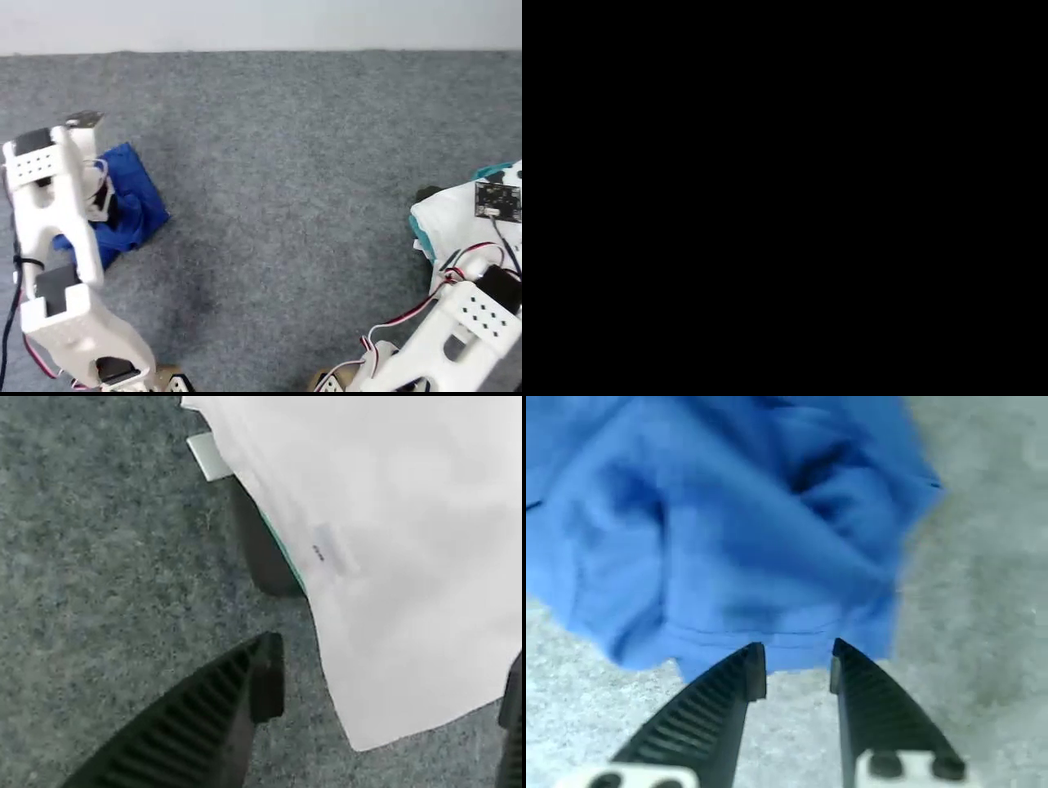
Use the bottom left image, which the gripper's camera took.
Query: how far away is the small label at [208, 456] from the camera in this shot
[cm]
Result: 15.3 cm
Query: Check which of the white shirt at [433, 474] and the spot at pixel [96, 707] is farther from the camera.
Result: The spot at pixel [96, 707]
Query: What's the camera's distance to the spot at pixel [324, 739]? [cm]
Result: 20.7 cm
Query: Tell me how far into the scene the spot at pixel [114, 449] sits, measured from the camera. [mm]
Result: 186 mm
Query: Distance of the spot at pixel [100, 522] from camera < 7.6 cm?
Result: No
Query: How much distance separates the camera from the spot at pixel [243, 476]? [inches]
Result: 5.8 in
